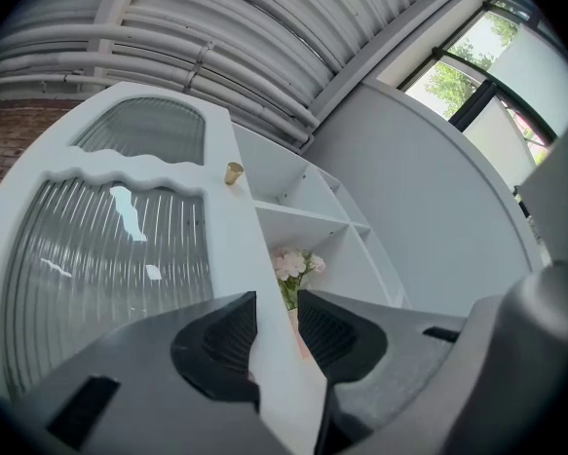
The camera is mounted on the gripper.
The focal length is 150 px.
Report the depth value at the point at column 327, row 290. 0.508 m
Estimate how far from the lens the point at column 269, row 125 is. 0.988 m
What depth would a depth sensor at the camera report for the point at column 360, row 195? 1.005 m
